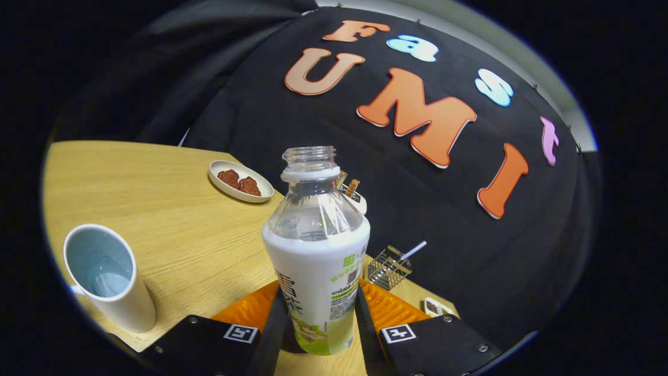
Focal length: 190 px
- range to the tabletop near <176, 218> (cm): 24
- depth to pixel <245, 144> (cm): 72
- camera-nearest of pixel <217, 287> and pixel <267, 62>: pixel <217, 287>
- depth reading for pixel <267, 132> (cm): 69
